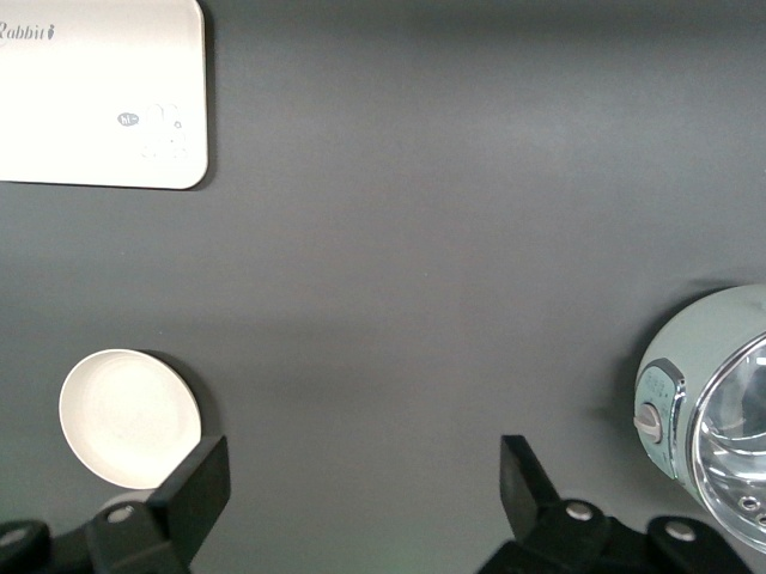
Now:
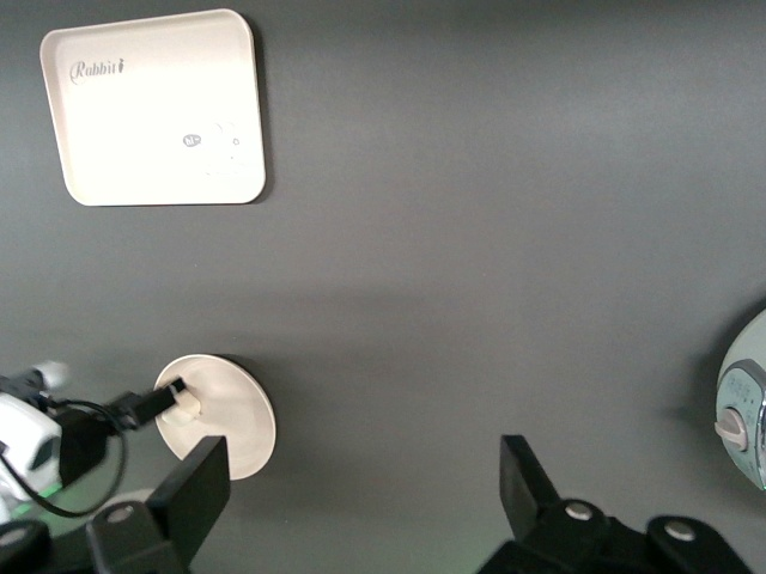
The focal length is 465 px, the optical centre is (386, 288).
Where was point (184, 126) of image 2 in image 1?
[119, 103]
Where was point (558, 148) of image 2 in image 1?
[501, 156]
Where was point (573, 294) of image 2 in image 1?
[510, 297]
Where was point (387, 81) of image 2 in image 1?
[340, 78]
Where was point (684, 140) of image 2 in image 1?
[611, 157]
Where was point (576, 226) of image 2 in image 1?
[514, 231]
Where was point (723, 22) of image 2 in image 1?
[644, 56]
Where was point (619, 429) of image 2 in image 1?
[548, 428]
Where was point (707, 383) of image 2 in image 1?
[626, 383]
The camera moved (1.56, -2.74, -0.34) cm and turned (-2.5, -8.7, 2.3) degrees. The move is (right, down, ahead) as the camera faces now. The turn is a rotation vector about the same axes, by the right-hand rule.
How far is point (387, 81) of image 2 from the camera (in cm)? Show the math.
Match in image 1: (340, 78)
Lens distortion: small
Corrected for the turn = (340, 78) rotated by (2.5, 8.7, -2.3) degrees = (402, 55)
Shift in y = 55 - 81 = -26 px
Pixels from centre = 55 - 288 = -233 px
Depth = (focal length × move down - pixels from centre × move ahead) / shift = (465 × (-2.74) - (-233) × (-0.34)) / (-26) = (-1274.1 - 79.22) / (-26) = -1353.32 / (-26) = 52.1 cm
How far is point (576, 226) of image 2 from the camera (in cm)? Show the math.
Match in image 1: (514, 231)
Lens distortion: small
Corrected for the turn = (514, 231) rotated by (2.5, 8.7, -2.3) degrees = (592, 200)
Shift in y = 200 - 226 = -26 px
Pixels from centre = 200 - 288 = -88 px
Depth = (focal length × move down - pixels from centre × move ahead) / shift = (465 × (-2.74) - (-88) × (-0.34)) / (-26) = (-1274.1 - 29.92) / (-26) = -1304.02 / (-26) = 50.2 cm
